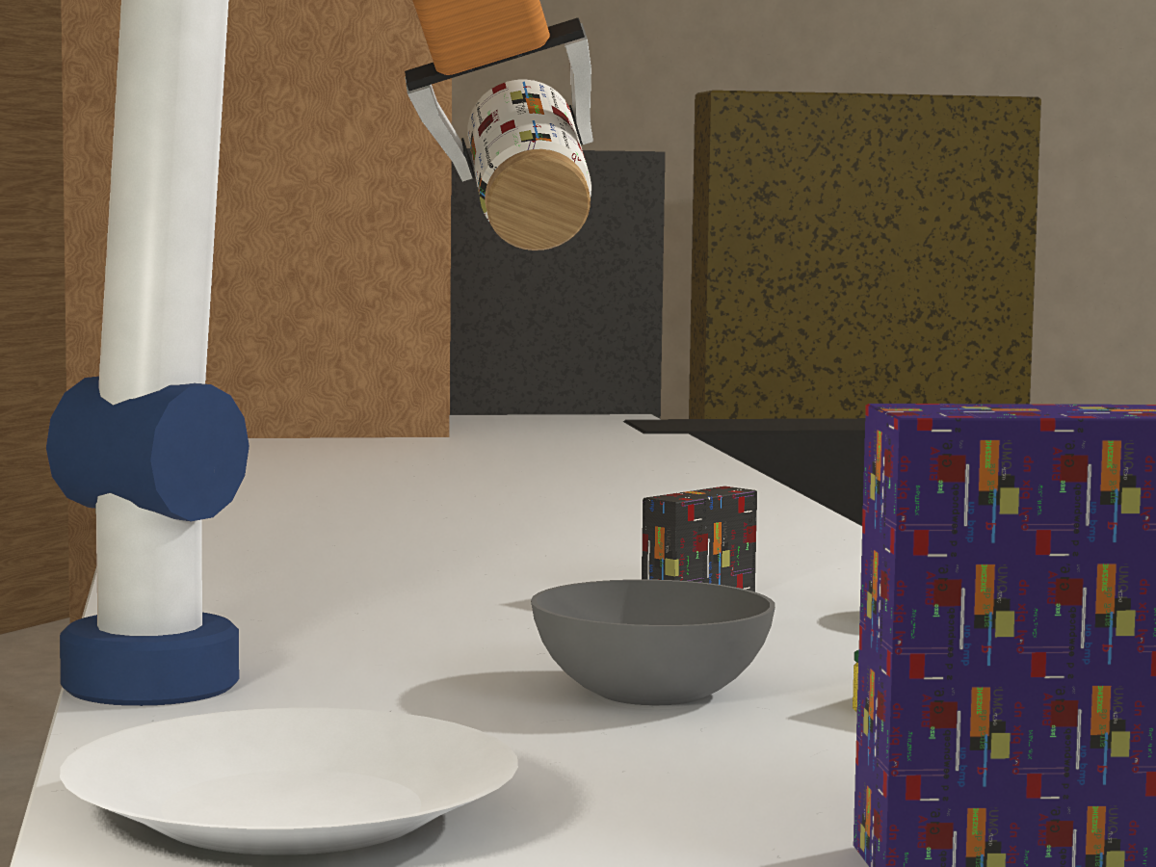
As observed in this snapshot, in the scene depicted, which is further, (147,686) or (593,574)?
(593,574)

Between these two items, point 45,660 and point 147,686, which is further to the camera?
point 45,660

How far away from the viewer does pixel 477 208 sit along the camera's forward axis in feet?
8.631

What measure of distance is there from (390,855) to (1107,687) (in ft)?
1.005

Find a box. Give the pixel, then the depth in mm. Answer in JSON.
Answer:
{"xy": [701, 537], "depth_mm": 1469}

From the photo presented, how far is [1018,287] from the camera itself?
12.404ft

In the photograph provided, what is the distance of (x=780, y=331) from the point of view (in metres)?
3.718

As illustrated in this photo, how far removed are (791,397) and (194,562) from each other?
260.5cm

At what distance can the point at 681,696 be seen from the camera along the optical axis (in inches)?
46.35

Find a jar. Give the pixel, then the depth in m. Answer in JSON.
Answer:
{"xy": [529, 165], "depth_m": 1.405}

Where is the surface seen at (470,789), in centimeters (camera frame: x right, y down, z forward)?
(-4.8, 15.9, 96.8)

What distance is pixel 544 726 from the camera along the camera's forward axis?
1.139m

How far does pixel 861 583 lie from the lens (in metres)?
0.923

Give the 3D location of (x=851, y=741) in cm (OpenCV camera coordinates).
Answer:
(14.1, 15.9, 111.8)

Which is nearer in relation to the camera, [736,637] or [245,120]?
[736,637]

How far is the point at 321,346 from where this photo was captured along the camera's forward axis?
2390mm

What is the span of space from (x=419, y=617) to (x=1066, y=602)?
24.55 inches

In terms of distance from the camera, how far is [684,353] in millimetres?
5042

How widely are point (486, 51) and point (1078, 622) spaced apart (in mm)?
671
